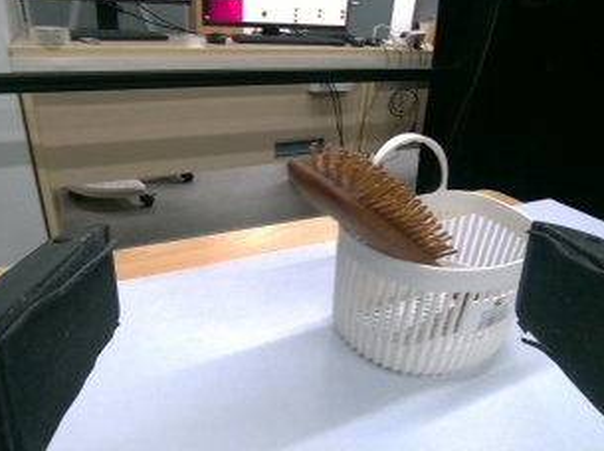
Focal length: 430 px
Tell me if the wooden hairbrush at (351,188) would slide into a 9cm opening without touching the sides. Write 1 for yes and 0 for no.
1
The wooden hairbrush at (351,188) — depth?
approximately 26.0cm
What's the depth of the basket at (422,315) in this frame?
approximately 29.4cm
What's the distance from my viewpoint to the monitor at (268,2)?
approximately 169.1cm
